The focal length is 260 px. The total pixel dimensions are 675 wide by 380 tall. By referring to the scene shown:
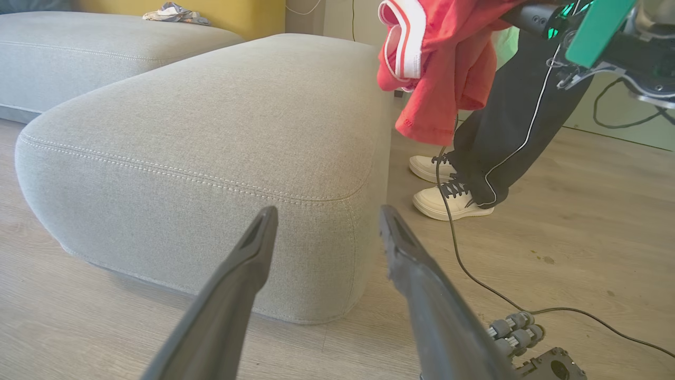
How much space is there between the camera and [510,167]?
0.685m

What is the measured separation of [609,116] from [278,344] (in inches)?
93.05

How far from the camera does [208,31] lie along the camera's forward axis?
909 mm

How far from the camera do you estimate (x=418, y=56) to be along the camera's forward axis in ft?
0.720

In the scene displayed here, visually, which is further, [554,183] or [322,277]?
[554,183]

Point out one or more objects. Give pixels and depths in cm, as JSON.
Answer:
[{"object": "hanging garment", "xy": [437, 63], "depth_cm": 22.5}, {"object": "seat", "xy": [211, 131], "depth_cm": 34.5}]

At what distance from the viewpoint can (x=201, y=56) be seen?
1.999 feet

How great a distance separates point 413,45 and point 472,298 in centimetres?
61.2

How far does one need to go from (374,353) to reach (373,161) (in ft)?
1.207

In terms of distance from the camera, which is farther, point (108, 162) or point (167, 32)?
point (167, 32)

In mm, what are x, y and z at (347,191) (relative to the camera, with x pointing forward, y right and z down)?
(324, 15, 10)

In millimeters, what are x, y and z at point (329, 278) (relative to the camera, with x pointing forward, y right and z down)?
(339, -8, 126)

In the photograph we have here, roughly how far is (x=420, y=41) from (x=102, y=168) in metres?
0.396

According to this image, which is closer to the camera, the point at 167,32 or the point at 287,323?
the point at 287,323

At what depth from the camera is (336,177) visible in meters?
0.326

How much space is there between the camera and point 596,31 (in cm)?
14.8

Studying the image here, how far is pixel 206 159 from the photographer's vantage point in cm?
31.5

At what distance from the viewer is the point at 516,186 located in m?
1.025
